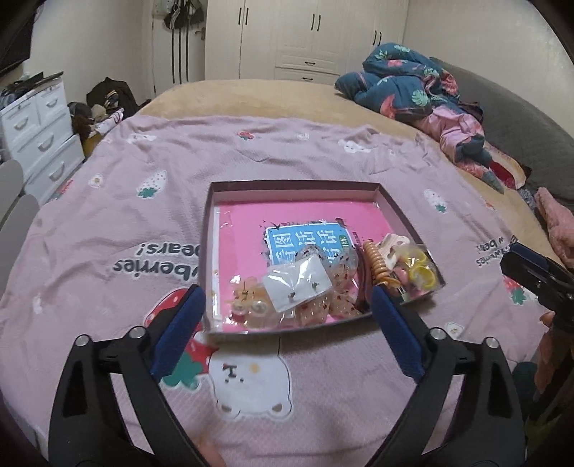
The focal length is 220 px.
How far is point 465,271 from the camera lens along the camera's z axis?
0.967ft

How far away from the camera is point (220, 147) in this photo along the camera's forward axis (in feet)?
1.462

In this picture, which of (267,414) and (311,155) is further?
(311,155)

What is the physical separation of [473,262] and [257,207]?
1.374 ft

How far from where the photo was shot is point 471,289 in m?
0.266

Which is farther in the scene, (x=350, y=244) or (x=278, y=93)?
(x=278, y=93)

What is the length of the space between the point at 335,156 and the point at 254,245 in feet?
1.016

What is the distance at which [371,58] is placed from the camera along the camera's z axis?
3.375 ft

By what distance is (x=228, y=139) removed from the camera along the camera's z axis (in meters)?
0.465

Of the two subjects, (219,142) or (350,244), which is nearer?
(350,244)

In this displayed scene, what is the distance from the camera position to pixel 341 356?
20.0 centimetres

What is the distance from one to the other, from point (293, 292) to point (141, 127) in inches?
24.97

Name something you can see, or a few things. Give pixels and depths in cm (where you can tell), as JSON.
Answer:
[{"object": "orange spiral hair tie", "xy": [377, 266]}, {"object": "pink strawberry-and-bear cover", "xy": [144, 223], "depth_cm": 28.0}, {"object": "shallow box", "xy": [298, 187], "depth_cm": 35.9}, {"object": "crumpled floral quilt", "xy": [405, 83], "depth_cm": 88.2}, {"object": "white card", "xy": [298, 284], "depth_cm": 21.6}]

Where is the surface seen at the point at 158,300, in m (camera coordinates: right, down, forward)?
(-0.147, 0.082, 0.213)

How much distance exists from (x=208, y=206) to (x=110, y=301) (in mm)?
189

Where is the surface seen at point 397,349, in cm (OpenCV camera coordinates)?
(4.7, 5.2, 7.6)

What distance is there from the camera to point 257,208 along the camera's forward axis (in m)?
0.345

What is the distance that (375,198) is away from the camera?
39.7 centimetres
